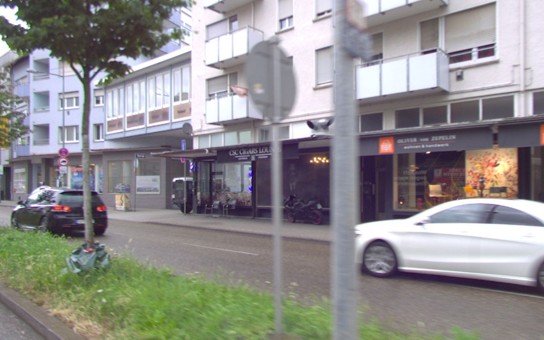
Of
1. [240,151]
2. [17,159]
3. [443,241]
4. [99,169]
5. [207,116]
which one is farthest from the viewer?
[17,159]

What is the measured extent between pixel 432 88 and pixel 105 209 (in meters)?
10.6

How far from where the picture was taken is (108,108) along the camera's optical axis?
3155 centimetres

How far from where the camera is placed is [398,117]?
14.7 meters

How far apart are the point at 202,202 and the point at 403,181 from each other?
36.3 ft

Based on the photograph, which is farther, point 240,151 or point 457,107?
point 240,151

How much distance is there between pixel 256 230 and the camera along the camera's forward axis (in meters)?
15.4

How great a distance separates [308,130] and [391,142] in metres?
5.67

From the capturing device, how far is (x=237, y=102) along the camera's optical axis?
18689 mm

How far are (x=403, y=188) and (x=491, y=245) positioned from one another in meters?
11.1

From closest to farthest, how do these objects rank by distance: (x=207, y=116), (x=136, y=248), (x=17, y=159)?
1. (x=136, y=248)
2. (x=207, y=116)
3. (x=17, y=159)

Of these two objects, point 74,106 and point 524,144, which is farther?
point 74,106

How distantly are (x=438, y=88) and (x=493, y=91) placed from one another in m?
1.66

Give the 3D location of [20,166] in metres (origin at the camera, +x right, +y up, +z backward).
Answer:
(-24.27, 0.28, -42.30)

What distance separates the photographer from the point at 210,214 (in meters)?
22.6

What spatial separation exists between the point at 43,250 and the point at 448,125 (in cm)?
1162

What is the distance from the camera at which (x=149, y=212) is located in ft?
91.0

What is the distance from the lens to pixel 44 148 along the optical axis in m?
37.1

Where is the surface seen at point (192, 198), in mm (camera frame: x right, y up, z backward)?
(-4403, -1588, -23402)

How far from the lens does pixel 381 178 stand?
17.8 meters

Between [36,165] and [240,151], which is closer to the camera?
[240,151]

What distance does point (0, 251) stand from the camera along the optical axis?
316 inches

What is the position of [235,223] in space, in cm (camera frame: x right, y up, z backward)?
(-158, -231, -1817)
